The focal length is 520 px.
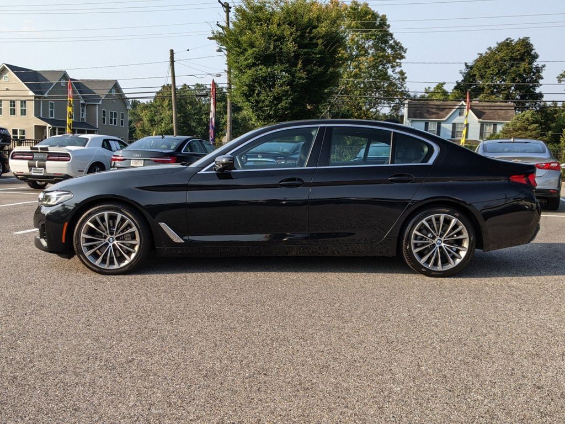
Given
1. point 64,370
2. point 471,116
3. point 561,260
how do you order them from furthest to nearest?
point 471,116 → point 561,260 → point 64,370

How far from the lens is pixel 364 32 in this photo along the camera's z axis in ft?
162

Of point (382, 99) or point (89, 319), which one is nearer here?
point (89, 319)

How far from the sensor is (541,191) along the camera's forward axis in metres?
11.2

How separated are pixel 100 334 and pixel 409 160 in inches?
136

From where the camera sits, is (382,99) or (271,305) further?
(382,99)

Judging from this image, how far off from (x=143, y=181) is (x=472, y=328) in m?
3.36

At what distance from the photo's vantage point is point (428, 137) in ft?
18.1

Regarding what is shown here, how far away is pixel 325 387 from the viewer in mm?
2869

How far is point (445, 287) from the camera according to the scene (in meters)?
5.03

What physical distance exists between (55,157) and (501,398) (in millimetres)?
13068

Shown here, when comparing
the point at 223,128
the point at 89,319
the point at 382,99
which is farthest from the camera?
the point at 223,128

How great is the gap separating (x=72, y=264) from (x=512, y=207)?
4.77 metres

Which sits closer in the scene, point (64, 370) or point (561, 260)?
point (64, 370)

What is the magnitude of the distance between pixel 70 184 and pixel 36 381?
9.44 feet

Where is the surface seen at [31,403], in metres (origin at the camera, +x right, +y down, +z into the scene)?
(-1.29, 0.98, 2.66)

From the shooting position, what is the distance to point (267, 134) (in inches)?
213

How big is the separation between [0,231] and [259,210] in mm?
4746

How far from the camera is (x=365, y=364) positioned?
3.17 metres

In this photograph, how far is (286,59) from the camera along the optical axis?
905 inches

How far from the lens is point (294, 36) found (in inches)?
908

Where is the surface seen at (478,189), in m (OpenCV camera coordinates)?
(2.03, -0.23, 5.36)

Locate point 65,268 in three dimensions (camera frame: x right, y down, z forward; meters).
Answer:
(-2.33, 0.60, 5.58)
